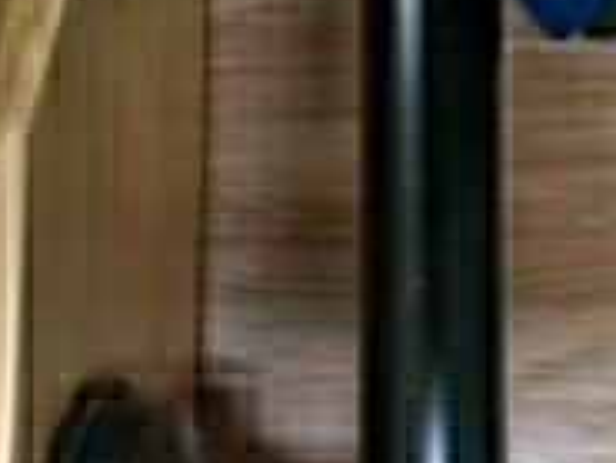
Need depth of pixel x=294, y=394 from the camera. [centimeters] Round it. Somewhere near 21 centimeters.
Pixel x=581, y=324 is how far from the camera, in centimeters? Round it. About 21 centimeters.
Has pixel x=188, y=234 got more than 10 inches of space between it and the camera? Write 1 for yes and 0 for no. 0
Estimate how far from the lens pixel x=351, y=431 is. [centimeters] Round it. That's 21 centimeters.
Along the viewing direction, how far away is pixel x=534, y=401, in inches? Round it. It's roughly 8 inches from the lens.
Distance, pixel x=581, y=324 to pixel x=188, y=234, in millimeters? Best guess: 82 millimeters.
